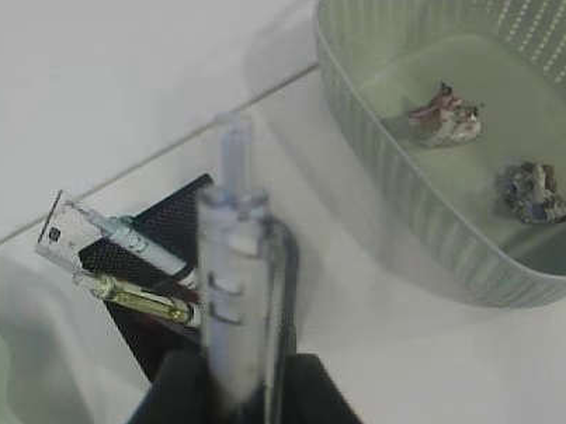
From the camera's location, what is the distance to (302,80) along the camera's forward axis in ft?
1.544

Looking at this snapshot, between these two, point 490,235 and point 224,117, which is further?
point 224,117

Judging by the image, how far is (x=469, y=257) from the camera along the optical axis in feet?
1.127

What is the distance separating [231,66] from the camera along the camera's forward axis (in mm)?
478

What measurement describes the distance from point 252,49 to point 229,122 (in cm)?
6.2

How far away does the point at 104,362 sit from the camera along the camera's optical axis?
394mm

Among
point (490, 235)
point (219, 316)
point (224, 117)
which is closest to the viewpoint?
point (219, 316)

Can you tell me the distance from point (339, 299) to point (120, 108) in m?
0.199

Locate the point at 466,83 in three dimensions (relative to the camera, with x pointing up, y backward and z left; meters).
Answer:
(0.082, -0.458, -0.117)

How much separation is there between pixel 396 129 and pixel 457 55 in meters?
0.069

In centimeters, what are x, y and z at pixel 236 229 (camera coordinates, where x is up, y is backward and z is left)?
(-0.2, -9.4, 0.6)

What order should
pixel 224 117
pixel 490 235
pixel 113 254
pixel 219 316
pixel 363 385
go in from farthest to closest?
pixel 224 117 > pixel 490 235 > pixel 363 385 > pixel 113 254 > pixel 219 316

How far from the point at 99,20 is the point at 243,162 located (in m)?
0.443

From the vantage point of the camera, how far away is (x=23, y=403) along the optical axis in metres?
0.386

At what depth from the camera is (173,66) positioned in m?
0.480

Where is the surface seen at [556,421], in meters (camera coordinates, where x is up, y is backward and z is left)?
(-0.109, -0.372, -0.141)

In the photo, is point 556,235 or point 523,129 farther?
point 523,129

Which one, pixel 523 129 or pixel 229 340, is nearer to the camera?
pixel 229 340

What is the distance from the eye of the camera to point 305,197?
1.424ft

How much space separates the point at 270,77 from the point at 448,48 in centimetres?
11.9

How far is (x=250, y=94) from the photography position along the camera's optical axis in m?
0.469

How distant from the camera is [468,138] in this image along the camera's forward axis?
1.413ft

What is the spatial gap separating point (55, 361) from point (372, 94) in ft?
0.852
